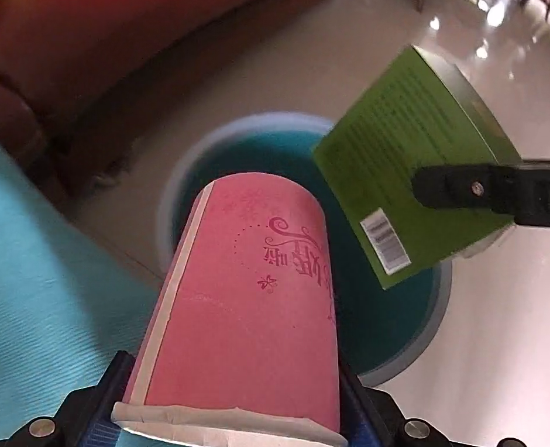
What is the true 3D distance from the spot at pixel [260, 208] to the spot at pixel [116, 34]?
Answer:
about 18.1 inches
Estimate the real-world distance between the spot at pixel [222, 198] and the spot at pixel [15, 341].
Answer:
about 4.6 inches
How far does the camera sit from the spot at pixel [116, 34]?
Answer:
about 16.7 inches
